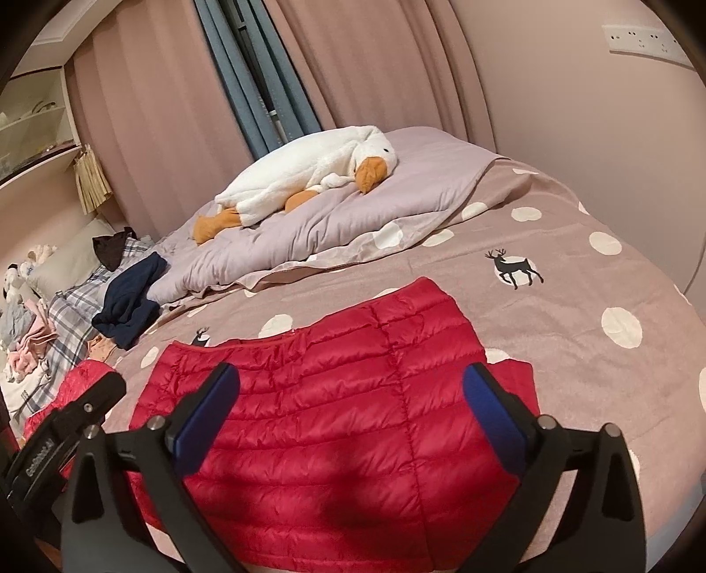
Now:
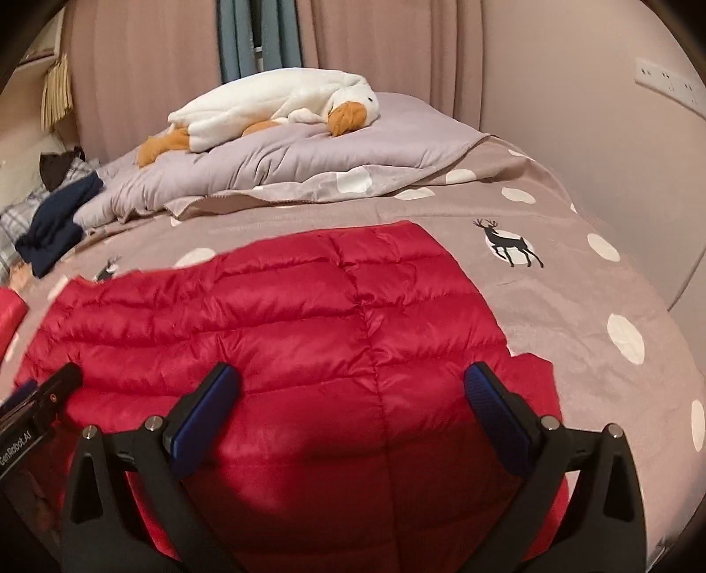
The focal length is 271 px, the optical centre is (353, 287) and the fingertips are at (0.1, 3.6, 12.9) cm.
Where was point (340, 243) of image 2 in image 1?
[377, 311]
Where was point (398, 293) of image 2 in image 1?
[413, 337]
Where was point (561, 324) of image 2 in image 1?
[556, 329]
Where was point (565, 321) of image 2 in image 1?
[560, 326]
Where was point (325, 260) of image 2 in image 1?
[369, 325]
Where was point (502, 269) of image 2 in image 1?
[507, 293]
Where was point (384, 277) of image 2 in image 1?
[404, 329]
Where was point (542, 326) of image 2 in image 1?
[536, 334]
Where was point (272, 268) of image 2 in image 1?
[339, 335]
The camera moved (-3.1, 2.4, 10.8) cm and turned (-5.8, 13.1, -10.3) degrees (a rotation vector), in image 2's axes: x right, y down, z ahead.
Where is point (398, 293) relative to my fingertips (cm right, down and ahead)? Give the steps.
In image 1: (413, 337)
Lens distortion: small
With the camera's turn undone = (413, 337) rotated by (5.8, -13.1, 10.3) degrees = (343, 312)
Disparity in x = 343 - 398 = -55 px
Pixels from centre = 343 - 353 = -10 px
Depth = (focal length * move right - pixels from centre * move ahead) / disparity = (271 * (-3.1) - (-10) * 10.8) / (-55) = (-840.1 - (-108)) / (-55) = -732.1 / (-55) = 13.3 cm
Right of the camera = (x - centre x) * depth / focal length = (398 - 353) * 13.3 / 271 = 2.2 cm
Down from the camera = (y - centre y) * depth / focal length = (293 - 287) * 13.3 / 271 = 0.3 cm
Offset = (right, down, depth) - fingertips = (2.2, 0.3, 13.3) - (0.1, 3.6, 12.9) = (2.1, -3.3, 0.4) cm
Between the fingers? no
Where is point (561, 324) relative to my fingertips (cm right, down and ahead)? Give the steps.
In image 1: (556, 329)
Lens distortion: large, but it mostly cancels out here
With the camera's turn undone = (556, 329) rotated by (5.8, -13.1, 10.3) degrees = (464, 323)
Disparity in x = 464 - 561 = -97 px
Pixels from centre = 464 - 353 = 111 px
Depth = (focal length * move right - pixels from centre * move ahead) / disparity = (271 * (-3.1) - 111 * 10.8) / (-97) = (-840.1 - 1198.8) / (-97) = -2038.9 / (-97) = 21.0 cm
Right of the camera: about 20.9 cm
Down from the camera: about 3.7 cm
Offset = (right, down, depth) - fingertips = (20.9, 3.7, 21.0) - (0.1, 3.6, 12.9) = (20.8, 0.1, 8.1) cm
Between the fingers? no
